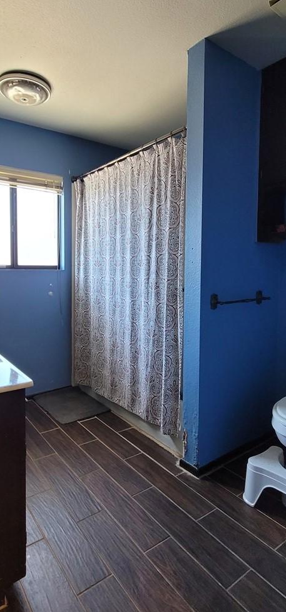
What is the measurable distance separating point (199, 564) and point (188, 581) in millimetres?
91

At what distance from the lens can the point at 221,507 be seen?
1688mm

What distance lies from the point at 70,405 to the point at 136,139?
8.42ft

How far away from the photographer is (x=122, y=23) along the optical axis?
1.47m

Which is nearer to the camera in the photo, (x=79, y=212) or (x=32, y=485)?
(x=32, y=485)

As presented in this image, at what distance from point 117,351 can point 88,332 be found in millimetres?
472

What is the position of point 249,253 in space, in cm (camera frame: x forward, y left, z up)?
(205, -68, 35)

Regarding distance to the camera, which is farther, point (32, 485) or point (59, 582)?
point (32, 485)

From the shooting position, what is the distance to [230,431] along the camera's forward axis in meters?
2.07

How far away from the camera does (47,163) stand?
2.74m

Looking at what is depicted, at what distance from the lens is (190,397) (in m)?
1.90

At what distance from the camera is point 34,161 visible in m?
2.66

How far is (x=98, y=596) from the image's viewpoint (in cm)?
122

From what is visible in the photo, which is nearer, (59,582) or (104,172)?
(59,582)

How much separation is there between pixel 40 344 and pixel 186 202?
1886 millimetres

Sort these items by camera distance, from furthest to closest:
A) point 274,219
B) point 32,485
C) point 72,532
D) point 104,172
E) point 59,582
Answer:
1. point 104,172
2. point 274,219
3. point 32,485
4. point 72,532
5. point 59,582

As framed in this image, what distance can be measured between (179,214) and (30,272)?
1.52 m

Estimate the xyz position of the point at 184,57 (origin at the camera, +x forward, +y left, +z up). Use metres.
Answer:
(1.75, -0.24, 1.45)

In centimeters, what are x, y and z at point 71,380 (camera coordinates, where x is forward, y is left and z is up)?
(318, 72, -72)

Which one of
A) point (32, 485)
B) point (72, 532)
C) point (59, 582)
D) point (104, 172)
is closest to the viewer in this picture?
point (59, 582)

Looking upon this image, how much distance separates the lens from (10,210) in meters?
2.65

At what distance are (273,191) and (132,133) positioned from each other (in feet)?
4.97

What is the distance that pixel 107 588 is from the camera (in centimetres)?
125
